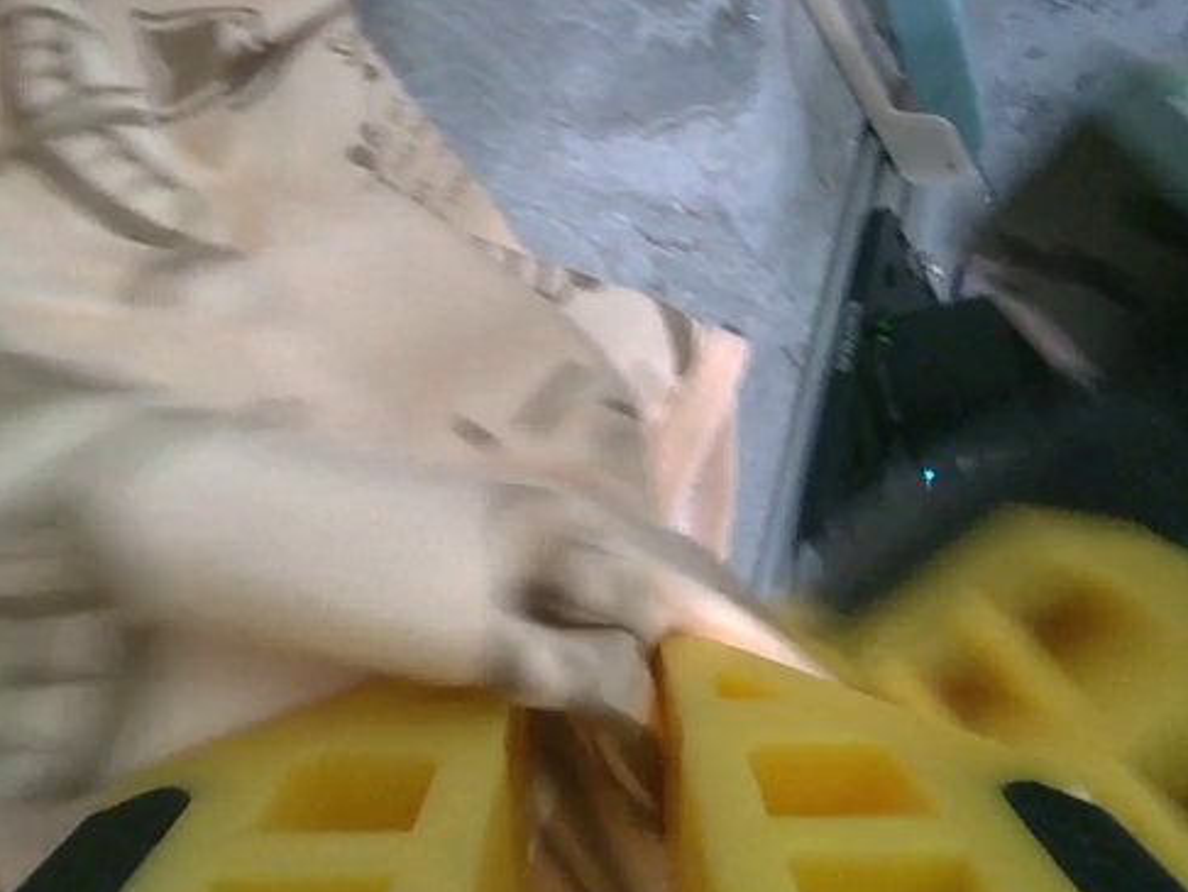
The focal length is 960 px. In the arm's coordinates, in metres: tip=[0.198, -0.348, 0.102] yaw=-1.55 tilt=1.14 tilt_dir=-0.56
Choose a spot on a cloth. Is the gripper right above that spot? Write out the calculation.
Cloth: at (218, 196)
Where the gripper would land: (139, 715)
Gap right in the picture ≈ -0.010 m, ignoring height (the point only appears right of the landing spot because of the viewpoint)
Gap up in the picture ≈ 0.082 m
Picture right, in the arm's axes = (cos(yaw), sin(yaw)) = (cos(-1.55), sin(-1.55)) = (0.021, -1.000)
Picture up, in the arm's axes = (-sin(yaw), cos(yaw)) = (1.000, 0.021)
Move = gap right * picture right + gap up * picture up = -0.010 * (0.021, -1.000) + 0.082 * (1.000, 0.021) = (0.082, 0.012) m
Goal = tip + move = (0.198, -0.348) + (0.082, 0.012) = (0.280, -0.336) m
Distance to move = sqrt(0.082^2 + 0.012^2) = 0.083 m
Lined up (within 0.02 m)? 0.083 >= 0.02, so no
